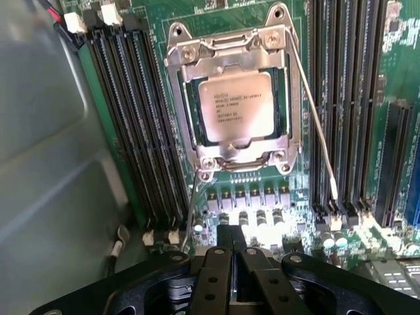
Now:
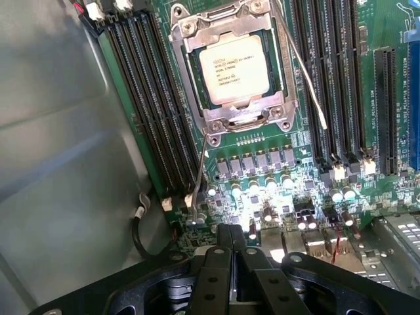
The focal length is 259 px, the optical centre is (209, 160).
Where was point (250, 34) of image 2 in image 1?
[259, 70]
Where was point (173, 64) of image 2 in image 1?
[166, 90]
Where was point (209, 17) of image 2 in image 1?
[214, 45]
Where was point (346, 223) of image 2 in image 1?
hidden
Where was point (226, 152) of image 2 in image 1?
[218, 188]
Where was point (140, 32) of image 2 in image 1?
[129, 50]
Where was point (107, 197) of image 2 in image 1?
[81, 243]
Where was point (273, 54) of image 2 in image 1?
[282, 94]
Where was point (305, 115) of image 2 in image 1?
[307, 159]
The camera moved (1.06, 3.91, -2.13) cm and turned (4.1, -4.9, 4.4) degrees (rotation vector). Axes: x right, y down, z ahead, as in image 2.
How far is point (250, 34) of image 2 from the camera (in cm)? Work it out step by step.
Same point in image 1: (259, 70)
Lens distortion: small
With the camera's turn undone = (259, 70) rotated by (-4.1, 4.9, -4.4) degrees = (275, 84)
Shift in y = 84 - 34 = 50 px
Pixels from centre = 84 - 160 = -76 px
Depth = (focal length * move down - pixels from centre * move ahead) / shift = (259 * 3.91 - (-76) * (-2.13)) / 50 = (1012.69 - 161.88) / 50 = 850.81 / 50 = 17.0 cm
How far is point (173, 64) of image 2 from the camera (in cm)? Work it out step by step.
Same point in image 1: (166, 90)
Lens distortion: small
With the camera's turn undone = (166, 90) rotated by (-4.1, 4.9, -4.4) degrees = (185, 113)
Shift in y = 113 - 64 = 49 px
Pixels from centre = 113 - 160 = -47 px
Depth = (focal length * move down - pixels from centre * move ahead) / shift = (259 * 3.91 - (-47) * (-2.13)) / 49 = (1012.69 - 100.11) / 49 = 912.58 / 49 = 18.6 cm
